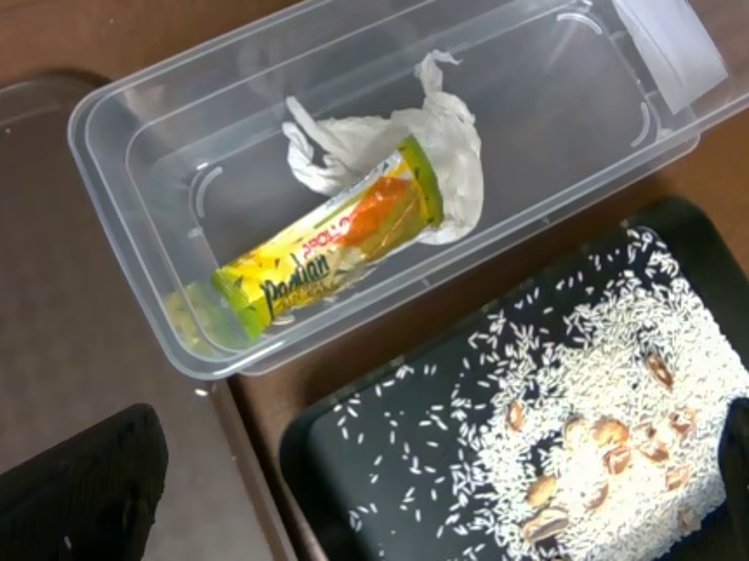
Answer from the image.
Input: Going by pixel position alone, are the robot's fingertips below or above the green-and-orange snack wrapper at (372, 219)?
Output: below
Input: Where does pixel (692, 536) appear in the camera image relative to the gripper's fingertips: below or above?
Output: below
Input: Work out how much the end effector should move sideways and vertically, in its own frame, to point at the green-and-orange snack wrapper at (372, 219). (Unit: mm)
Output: left by 33 mm / down by 41 mm
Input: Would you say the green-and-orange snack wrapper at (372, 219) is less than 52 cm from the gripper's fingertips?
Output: yes
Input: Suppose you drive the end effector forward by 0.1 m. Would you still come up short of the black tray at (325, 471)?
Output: yes
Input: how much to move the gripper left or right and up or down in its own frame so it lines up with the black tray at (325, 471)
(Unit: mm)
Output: left by 60 mm / down by 174 mm
